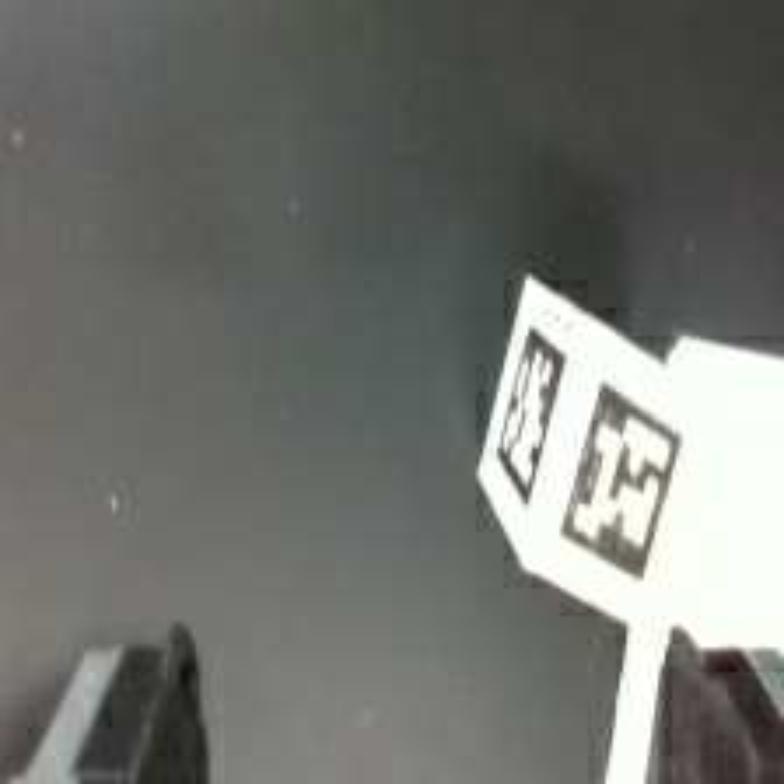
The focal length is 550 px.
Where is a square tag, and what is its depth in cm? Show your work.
Pixel: (579, 467)
Opposite edges: (492, 429), (672, 471)
Size in the image = sqrt((672 - 492)^2 + (471 - 429)^2) = 185 px
Physical size: about 3.9 cm
Distance = focal length * physical size / size in the image = 550 * 3.9 / 185 = 11.6 cm
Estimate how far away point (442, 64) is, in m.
0.123
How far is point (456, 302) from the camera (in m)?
0.131
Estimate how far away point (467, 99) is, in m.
0.125
